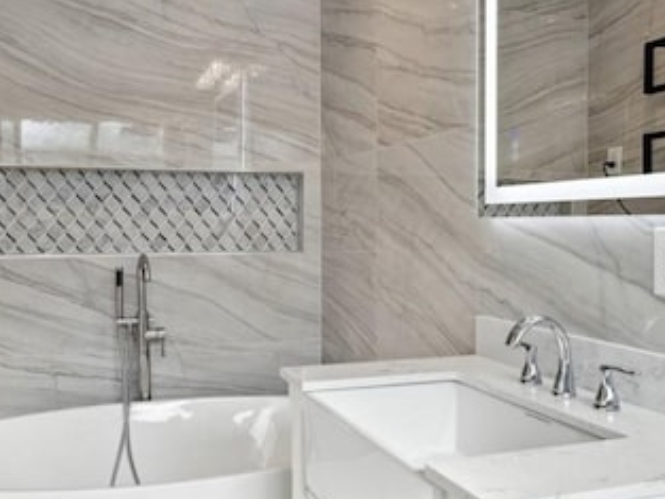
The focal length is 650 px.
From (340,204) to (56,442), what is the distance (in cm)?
138

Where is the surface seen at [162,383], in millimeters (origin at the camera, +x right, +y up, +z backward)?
(-689, -535, -2567)

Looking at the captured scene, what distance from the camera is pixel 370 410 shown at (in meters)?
1.42

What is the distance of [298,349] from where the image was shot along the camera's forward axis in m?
2.78

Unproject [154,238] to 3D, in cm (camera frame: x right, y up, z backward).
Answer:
(-75, 4, -264)

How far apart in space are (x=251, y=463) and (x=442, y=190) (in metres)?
1.23

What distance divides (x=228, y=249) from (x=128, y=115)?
695 millimetres

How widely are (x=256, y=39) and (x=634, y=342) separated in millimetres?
1956

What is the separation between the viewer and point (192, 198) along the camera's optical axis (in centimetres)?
272

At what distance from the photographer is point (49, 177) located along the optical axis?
8.14 ft

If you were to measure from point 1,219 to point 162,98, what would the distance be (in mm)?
790

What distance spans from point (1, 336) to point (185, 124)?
109 centimetres

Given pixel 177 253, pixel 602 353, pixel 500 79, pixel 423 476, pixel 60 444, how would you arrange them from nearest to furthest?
pixel 423 476
pixel 602 353
pixel 500 79
pixel 60 444
pixel 177 253

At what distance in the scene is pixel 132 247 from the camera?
2601mm

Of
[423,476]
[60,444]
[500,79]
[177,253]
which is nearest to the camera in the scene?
[423,476]

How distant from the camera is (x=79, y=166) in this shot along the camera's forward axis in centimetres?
243

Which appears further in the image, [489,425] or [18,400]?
[18,400]

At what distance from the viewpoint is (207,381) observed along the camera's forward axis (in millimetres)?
2644

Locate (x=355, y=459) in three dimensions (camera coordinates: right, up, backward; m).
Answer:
(0.04, -0.37, -1.18)

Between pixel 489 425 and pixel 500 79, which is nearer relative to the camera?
pixel 489 425

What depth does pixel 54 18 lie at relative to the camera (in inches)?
93.6

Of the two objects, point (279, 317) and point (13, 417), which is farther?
point (279, 317)

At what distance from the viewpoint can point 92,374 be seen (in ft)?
8.08
